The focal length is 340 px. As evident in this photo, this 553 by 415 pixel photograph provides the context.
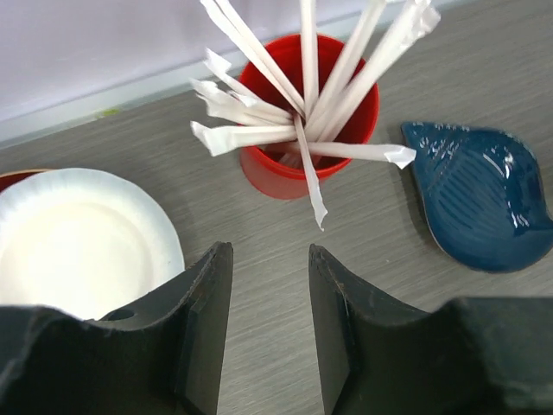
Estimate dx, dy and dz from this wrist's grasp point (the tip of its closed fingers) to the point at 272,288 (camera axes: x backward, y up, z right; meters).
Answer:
(-0.229, -0.070, -0.002)

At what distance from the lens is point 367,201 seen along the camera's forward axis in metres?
0.397

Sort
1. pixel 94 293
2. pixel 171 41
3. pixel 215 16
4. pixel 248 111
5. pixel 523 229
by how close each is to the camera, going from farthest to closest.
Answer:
pixel 523 229 > pixel 171 41 > pixel 94 293 > pixel 248 111 > pixel 215 16

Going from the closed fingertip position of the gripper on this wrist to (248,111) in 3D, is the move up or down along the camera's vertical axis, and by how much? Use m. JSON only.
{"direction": "up", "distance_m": 0.081}

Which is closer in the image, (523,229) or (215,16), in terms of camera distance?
(215,16)

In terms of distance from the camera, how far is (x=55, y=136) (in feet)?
1.227

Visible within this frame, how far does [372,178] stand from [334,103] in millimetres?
153

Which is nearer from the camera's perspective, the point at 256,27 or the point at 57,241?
the point at 57,241

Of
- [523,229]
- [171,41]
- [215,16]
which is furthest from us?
[523,229]

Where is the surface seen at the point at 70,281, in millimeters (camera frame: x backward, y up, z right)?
(-335, -72, -206)

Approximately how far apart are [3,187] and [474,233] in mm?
509

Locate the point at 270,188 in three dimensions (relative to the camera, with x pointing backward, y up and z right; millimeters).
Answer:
(-337, 21, -6)

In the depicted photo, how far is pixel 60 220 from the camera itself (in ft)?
1.104

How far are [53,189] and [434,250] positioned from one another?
415 mm

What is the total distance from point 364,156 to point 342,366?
6.43 inches

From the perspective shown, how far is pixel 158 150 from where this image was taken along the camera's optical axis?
1.255 ft

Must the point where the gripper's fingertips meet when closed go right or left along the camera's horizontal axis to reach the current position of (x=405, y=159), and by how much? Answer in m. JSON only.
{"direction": "right", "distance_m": 0.076}

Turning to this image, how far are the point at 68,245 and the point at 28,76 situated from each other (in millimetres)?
174

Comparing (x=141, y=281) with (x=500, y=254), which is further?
(x=500, y=254)

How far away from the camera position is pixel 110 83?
15.23 inches

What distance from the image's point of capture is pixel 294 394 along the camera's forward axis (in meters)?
0.369

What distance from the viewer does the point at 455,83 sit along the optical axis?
42.1 cm

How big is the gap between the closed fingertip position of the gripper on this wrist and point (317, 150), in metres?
0.136

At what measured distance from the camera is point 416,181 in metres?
0.375

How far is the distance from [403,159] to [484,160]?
0.852 feet

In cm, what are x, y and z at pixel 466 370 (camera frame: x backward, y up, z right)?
(-3.6, -1.7, 2.0)

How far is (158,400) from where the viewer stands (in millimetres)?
64
